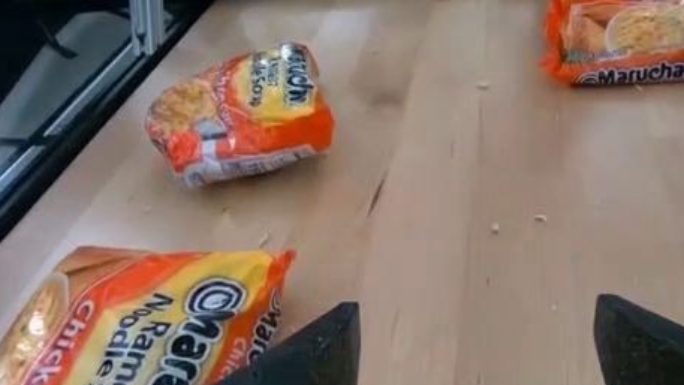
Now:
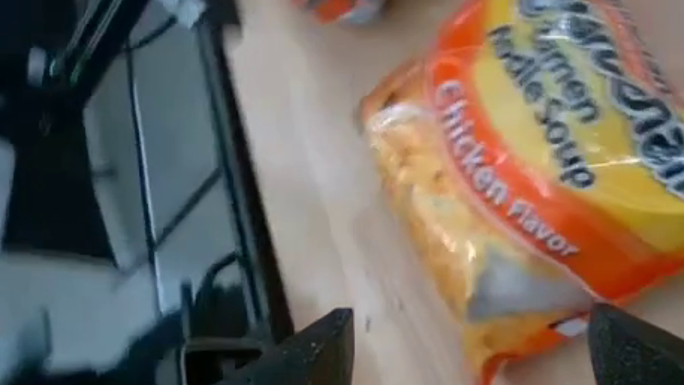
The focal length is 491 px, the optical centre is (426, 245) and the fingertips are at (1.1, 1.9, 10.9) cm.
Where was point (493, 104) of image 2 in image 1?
[81, 350]
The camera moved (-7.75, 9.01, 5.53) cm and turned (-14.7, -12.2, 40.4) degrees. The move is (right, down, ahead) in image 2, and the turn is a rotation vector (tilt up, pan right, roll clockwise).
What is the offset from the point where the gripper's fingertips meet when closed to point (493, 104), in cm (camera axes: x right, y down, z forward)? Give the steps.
In image 1: (81, 350)
Lens distortion: small
Corrected for the turn = (81, 350) rotated by (14.7, 12.2, -40.4) degrees = (312, 363)
Shift in y = 363 - 104 = 259 px
Pixels from centre = 363 - 245 = 118 px
Depth = (focal length × move down - pixels from centre × move ahead) / shift = (491 × 9.01 - 118 × 5.53) / 259 = (4423.91 - 652.54) / 259 = 3771.37 / 259 = 14.6 cm
Right of the camera = (x - centre x) × depth / focal length = (493 - 426) × 14.6 / 491 = 2.0 cm
Down from the camera = (y - centre y) × depth / focal length = (104 - 245) × 14.6 / 491 = -4.2 cm
Offset = (right, down, depth) - fingertips = (2.0, -4.2, 14.6) - (1.1, 1.9, 10.9) = (0.9, -6.1, 3.7) cm
If I closed now, would that point be between the fingertips? no
